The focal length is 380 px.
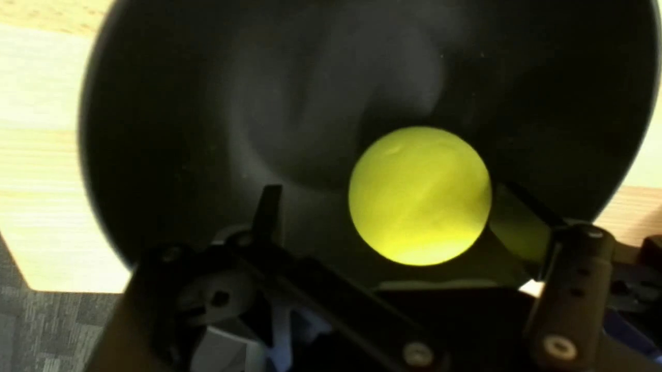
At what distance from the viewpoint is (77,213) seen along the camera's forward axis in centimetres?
20.0

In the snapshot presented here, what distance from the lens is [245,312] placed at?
11.0 cm

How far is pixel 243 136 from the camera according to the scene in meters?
0.169

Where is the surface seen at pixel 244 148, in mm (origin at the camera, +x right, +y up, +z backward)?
(-39, 18, -172)

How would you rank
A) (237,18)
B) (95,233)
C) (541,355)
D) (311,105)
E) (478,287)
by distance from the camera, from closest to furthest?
1. (541,355)
2. (478,287)
3. (237,18)
4. (311,105)
5. (95,233)

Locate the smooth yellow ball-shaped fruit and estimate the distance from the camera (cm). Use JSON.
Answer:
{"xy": [419, 196], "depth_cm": 14.1}

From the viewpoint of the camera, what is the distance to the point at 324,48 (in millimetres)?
156

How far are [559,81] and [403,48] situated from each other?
0.063 meters

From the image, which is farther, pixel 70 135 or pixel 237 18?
pixel 70 135

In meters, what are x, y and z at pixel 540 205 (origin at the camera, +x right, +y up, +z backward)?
(0.074, -0.006, -0.135)

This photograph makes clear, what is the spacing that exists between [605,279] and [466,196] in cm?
6.0

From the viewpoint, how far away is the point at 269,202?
0.138 m

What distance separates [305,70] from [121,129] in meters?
0.074

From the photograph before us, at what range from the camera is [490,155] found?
0.177m

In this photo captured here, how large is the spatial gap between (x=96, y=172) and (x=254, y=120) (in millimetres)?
66

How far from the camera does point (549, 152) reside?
16.3 cm

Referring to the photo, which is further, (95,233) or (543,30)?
(95,233)

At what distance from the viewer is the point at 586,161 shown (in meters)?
0.156
